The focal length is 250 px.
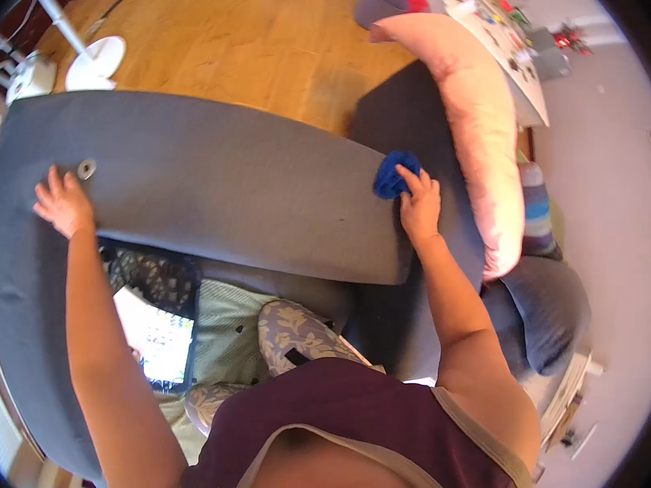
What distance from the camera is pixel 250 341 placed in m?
0.618

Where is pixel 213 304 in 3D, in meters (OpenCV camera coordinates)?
(-0.270, 0.148, 0.551)

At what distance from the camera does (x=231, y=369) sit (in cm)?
57.7

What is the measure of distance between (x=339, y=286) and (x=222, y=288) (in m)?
0.300

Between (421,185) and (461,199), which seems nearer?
(421,185)

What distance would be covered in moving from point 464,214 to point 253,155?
495 millimetres

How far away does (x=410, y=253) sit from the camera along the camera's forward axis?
482mm

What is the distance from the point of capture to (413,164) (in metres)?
0.418

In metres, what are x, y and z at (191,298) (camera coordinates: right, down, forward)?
(-0.309, 0.127, 0.509)

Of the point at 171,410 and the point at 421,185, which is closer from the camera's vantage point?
the point at 421,185

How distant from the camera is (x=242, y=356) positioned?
0.600 m

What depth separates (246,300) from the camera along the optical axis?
0.608 meters

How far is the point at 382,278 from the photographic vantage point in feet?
1.491

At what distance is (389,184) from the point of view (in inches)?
16.71

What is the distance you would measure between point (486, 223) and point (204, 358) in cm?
74.6

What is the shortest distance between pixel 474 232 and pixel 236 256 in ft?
1.806

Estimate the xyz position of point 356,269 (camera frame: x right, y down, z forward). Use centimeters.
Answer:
(5.4, 4.5, 43.2)

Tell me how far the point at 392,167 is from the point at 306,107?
76.5 centimetres

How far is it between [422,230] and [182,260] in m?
0.494

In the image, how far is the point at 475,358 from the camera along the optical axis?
256 mm
